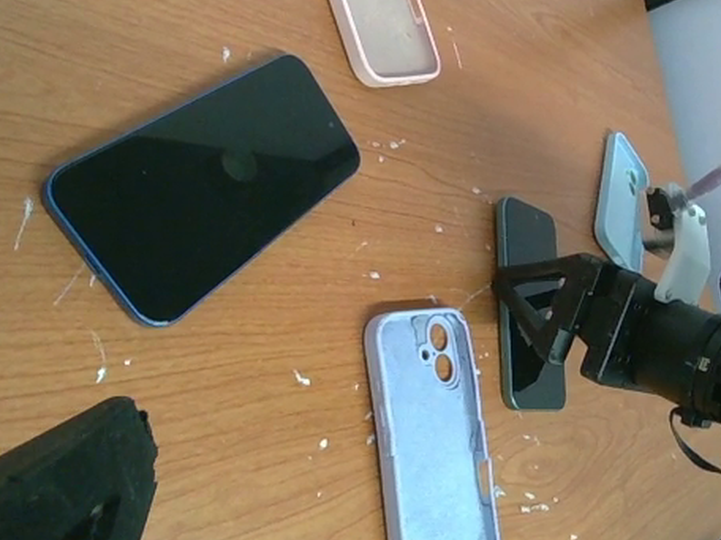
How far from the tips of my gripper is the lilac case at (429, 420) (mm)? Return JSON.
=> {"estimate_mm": 255}
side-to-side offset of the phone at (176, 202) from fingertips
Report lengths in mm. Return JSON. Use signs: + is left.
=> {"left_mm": 107}
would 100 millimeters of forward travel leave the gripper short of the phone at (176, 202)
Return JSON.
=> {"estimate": true}
